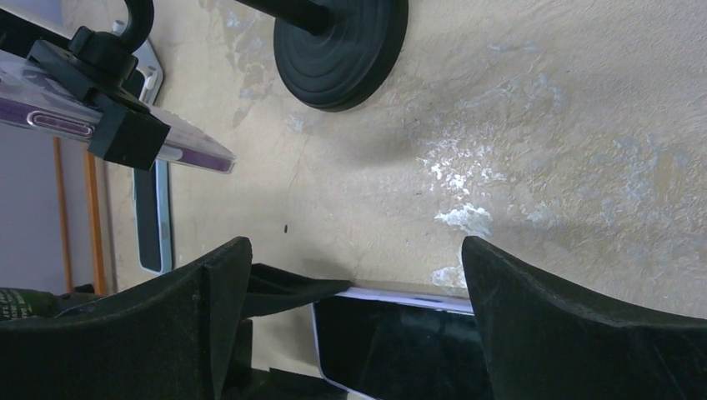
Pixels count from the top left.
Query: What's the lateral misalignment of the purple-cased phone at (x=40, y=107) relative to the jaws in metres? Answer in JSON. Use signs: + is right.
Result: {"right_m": -0.115}
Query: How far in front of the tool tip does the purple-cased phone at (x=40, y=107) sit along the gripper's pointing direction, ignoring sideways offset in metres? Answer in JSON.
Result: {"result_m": 0.027}
